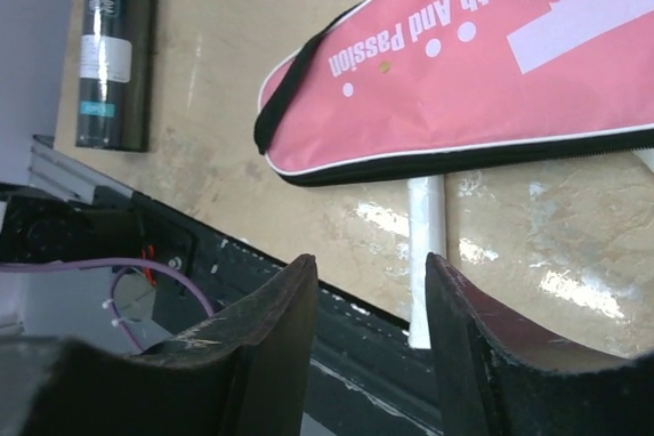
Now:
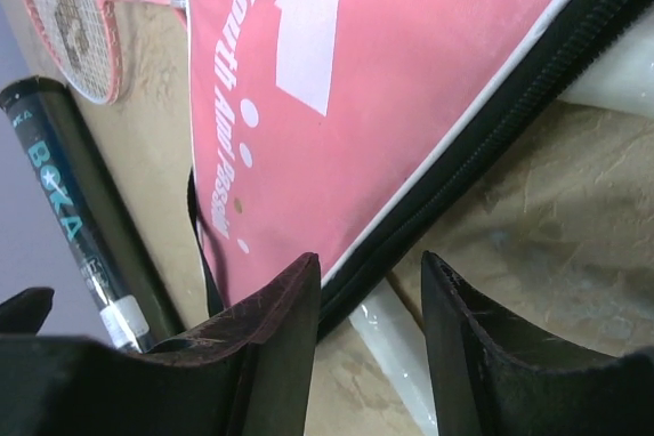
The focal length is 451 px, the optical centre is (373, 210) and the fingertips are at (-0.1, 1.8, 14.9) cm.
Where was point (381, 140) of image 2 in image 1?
[550, 110]
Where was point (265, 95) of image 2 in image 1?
[490, 33]
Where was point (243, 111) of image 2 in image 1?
[462, 27]
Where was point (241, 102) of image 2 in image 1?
[466, 21]
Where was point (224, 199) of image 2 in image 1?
[369, 53]
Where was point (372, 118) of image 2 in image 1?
[554, 97]
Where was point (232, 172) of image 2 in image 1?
[400, 46]
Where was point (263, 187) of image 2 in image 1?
[431, 74]
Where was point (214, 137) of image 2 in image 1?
[402, 15]
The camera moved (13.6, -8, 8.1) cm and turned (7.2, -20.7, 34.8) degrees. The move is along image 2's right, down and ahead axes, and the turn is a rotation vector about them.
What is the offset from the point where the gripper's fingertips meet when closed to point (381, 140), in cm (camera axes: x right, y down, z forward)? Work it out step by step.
Match in image 1: (550, 110)
Lens distortion: small
Without the rotation = (550, 110) rotated by (-7.2, 20.7, -34.8) degrees = (659, 2)
Disparity in x = 659 - 381 = 278 px
Pixels from centre = 659 - 373 = 286 px
Depth = (focal length · move right - pixels from centre · move ahead) / disparity = (451 · 13.6 - 286 · 8.1) / 278 = (6133.6 - 2316.6) / 278 = 3817 / 278 = 13.7 cm
Right of the camera = (x - centre x) · depth / focal length = (381 - 373) · 13.7 / 451 = 0.2 cm
Down from the camera = (y - centre y) · depth / focal length = (140 - 210) · 13.7 / 451 = -2.1 cm
Offset = (right, down, depth) - fingertips = (0.2, -2.1, 13.7) - (-0.1, 1.8, 14.9) = (0.3, -3.9, -1.2) cm
Between the fingers? no
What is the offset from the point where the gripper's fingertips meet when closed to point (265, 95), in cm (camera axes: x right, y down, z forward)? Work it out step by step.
Match in image 1: (490, 33)
Lens distortion: small
Without the rotation = (490, 33) rotated by (-7.2, 20.7, -34.8) degrees = (543, -11)
Disparity in x = 543 - 265 = 278 px
Pixels from centre = 543 - 373 = 170 px
Depth = (focal length · move right - pixels from centre · move ahead) / disparity = (451 · 13.6 - 170 · 8.1) / 278 = (6133.6 - 1377) / 278 = 4756.6 / 278 = 17.1 cm
Right of the camera = (x - centre x) · depth / focal length = (265 - 373) · 17.1 / 451 = -4.1 cm
Down from the camera = (y - centre y) · depth / focal length = (95 - 210) · 17.1 / 451 = -4.4 cm
Offset = (right, down, depth) - fingertips = (-4.1, -4.4, 17.1) - (-0.1, 1.8, 14.9) = (-4.0, -6.2, 2.2) cm
Between the fingers? no
